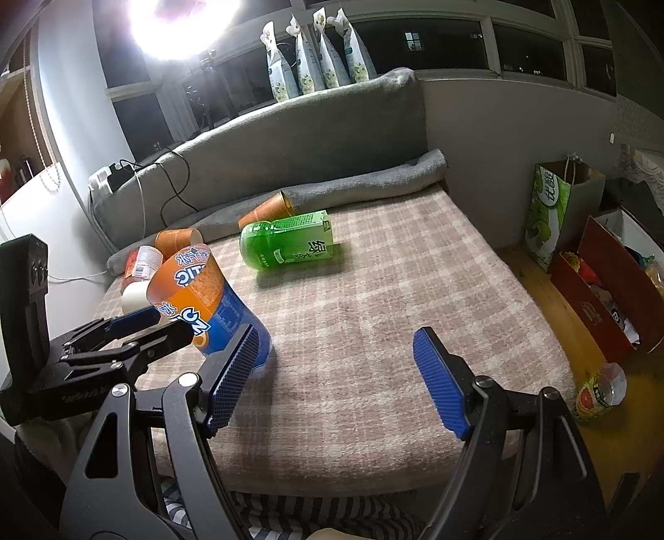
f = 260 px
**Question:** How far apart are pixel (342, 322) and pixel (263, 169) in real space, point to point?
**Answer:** They're about 33.7 cm apart.

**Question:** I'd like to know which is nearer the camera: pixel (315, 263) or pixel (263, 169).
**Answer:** Should be pixel (315, 263).

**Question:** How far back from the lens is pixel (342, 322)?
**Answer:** It's about 25.6 cm away.

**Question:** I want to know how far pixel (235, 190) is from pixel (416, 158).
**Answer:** Just about 35.7 cm.

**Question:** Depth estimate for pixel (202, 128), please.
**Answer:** 107.9 cm from the camera.

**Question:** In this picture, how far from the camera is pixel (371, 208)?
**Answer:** Looks like 41.3 cm.

